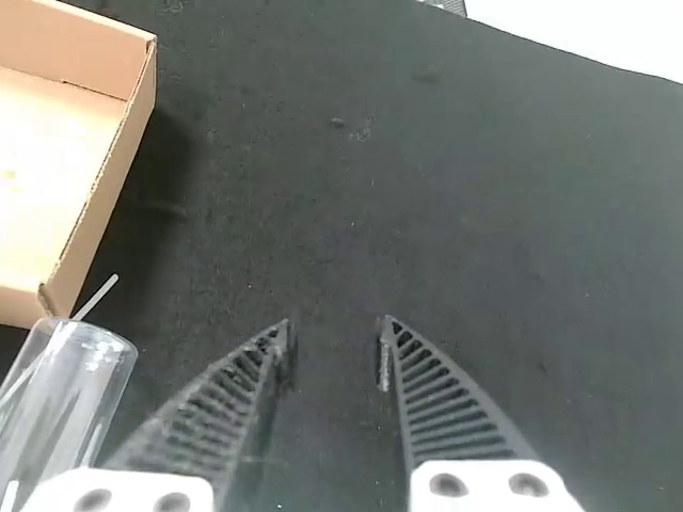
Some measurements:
From where the camera is, is point (113,318) the more distant one compared to point (401,245)?
(A) Yes (B) No
-> (B)
Next: point (555,144) or point (330,114), which is closer to the camera?
(A) point (330,114) (B) point (555,144)
-> (A)
Check whether point (326,458) lies at a greater depth than point (315,235).
(A) No (B) Yes
-> (A)
Does point (445,230) fall at a range of less than 14 cm from the camera?
(A) No (B) Yes
-> (A)
